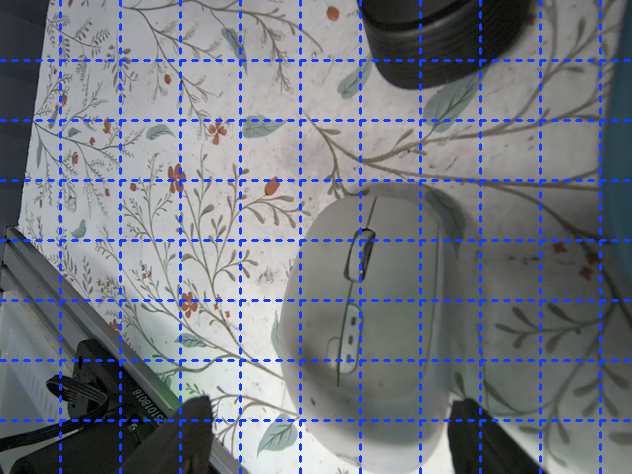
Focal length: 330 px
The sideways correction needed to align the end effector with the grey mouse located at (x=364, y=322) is 10 millimeters to the right.
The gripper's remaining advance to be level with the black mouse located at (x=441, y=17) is 59 millimeters.
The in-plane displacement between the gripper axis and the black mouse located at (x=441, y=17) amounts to 34 millimeters to the right and 97 millimeters up.
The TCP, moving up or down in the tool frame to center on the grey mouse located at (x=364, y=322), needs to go 14 millimeters up.
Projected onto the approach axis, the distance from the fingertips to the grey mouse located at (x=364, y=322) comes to 22 millimeters.
